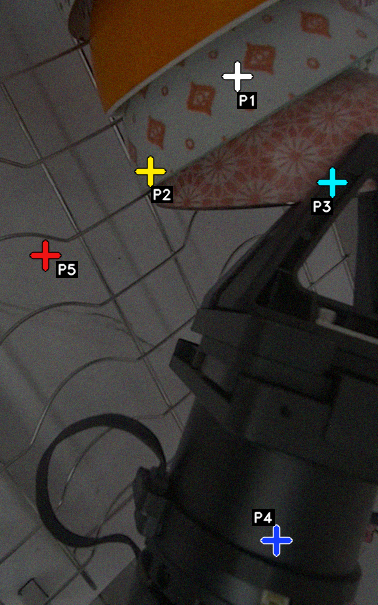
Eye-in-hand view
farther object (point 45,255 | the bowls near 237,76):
point 45,255
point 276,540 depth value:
13.9 centimeters
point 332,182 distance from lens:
16.4 centimeters
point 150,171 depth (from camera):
18.8 centimeters
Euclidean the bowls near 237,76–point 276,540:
14.2 centimeters
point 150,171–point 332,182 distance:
6.6 centimeters
